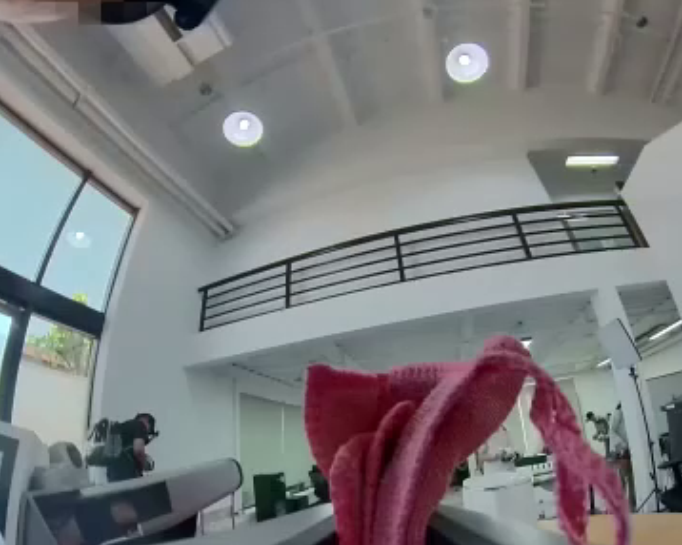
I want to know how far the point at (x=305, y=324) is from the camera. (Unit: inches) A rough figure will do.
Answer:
136
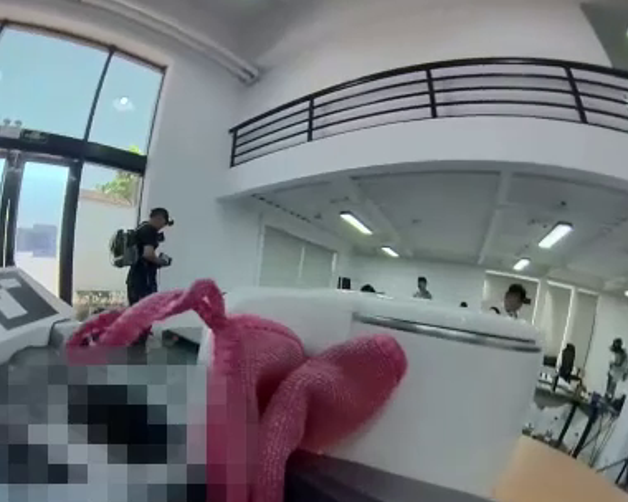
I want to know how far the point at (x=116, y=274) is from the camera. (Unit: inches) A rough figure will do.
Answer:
114
